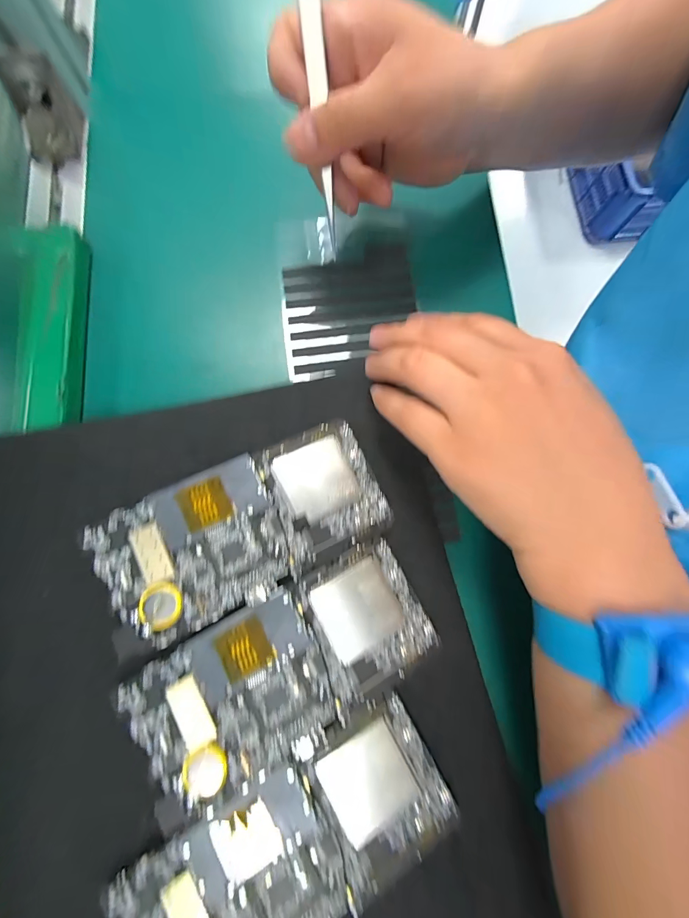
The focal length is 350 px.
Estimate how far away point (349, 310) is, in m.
0.24
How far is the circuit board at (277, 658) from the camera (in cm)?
17.9
